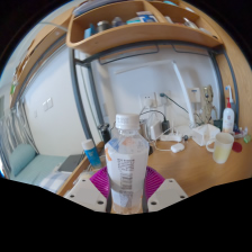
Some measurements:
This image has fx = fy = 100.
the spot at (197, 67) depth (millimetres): 405
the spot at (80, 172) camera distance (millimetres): 315
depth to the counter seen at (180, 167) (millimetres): 272
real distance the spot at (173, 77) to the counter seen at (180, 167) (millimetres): 462
